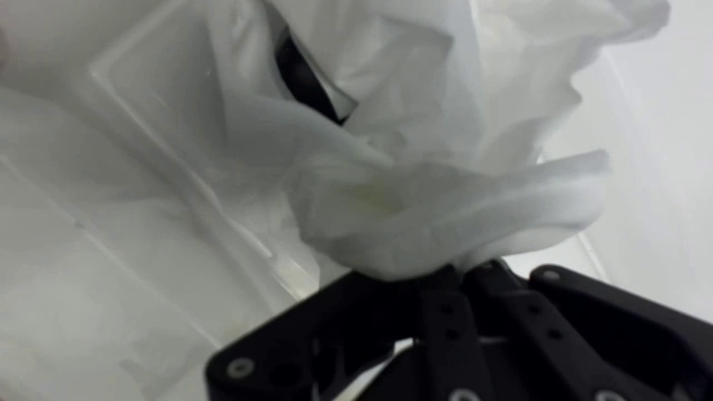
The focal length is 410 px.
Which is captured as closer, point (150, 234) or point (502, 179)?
point (502, 179)

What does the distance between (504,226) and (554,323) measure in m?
0.034

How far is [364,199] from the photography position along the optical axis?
0.135 metres

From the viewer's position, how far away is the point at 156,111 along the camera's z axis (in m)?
0.183

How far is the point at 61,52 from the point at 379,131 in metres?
0.139

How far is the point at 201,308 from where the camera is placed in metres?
0.219

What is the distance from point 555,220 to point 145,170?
17.4cm

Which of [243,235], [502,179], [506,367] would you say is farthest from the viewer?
[243,235]

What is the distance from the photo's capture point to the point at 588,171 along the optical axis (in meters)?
0.123

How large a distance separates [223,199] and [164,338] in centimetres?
8.7

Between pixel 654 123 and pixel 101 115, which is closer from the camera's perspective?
pixel 101 115

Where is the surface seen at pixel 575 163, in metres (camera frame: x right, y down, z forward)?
(0.065, -0.012, 0.123)

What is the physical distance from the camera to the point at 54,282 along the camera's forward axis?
203mm

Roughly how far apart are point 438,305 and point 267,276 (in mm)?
138

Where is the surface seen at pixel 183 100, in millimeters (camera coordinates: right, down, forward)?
(-78, -46, 183)

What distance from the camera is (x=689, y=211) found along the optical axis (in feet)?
0.817

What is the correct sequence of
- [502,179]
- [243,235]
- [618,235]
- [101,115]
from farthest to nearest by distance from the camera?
[618,235] > [243,235] > [101,115] > [502,179]

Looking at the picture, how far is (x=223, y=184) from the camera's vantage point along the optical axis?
19.9 centimetres

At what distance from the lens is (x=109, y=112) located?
180mm

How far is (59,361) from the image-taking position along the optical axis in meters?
0.218

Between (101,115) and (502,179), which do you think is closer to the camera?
(502,179)

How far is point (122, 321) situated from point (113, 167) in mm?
83

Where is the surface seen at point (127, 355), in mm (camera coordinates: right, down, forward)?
(-126, 83, 222)
